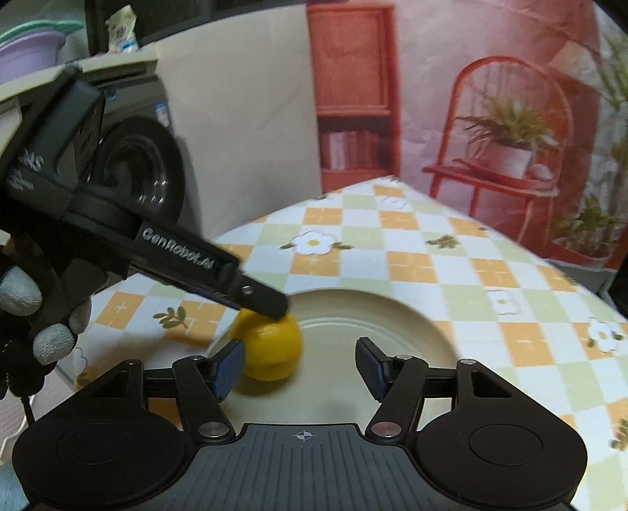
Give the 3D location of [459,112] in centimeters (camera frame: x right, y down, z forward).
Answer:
(39.5, -40.3, 56.8)

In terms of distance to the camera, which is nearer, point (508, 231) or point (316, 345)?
point (316, 345)

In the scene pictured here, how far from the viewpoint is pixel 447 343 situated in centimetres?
20.2

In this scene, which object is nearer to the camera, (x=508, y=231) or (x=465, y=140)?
(x=465, y=140)

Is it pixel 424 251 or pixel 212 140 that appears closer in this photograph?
pixel 424 251

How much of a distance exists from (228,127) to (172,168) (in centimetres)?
27.1

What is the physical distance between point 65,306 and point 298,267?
0.816ft

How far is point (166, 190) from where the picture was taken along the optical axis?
1.019 metres

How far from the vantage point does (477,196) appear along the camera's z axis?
694mm

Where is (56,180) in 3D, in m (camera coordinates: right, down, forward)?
(-0.110, -0.042, 0.092)

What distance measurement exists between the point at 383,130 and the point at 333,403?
26.14 inches

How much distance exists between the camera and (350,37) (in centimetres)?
51.4

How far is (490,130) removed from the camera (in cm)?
57.0

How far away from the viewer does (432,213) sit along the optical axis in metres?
0.422

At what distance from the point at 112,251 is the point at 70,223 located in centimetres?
2.7

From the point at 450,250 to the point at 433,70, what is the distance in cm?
50.4

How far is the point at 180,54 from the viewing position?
0.833m

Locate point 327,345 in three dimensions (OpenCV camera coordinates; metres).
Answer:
(0.022, 0.059, 0.238)

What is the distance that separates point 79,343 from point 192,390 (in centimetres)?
29.5

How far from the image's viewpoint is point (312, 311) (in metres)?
0.257

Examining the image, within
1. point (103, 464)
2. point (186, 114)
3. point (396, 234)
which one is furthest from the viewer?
point (186, 114)

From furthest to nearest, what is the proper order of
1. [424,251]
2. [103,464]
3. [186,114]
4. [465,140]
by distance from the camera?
1. [186,114]
2. [465,140]
3. [424,251]
4. [103,464]

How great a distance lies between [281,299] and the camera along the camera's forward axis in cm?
18.8
